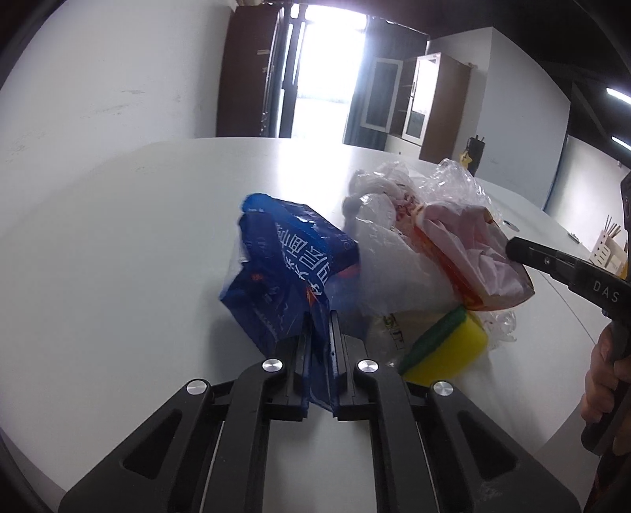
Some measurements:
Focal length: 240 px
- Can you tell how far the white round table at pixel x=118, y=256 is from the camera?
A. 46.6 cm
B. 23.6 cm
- B
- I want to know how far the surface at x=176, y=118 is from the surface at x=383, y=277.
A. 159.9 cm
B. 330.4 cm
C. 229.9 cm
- A
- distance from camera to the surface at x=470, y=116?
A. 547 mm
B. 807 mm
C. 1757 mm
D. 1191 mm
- C
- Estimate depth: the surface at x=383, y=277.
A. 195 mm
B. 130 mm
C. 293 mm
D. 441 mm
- B
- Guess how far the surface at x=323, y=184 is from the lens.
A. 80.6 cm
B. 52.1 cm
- B
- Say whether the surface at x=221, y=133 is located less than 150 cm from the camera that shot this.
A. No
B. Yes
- A
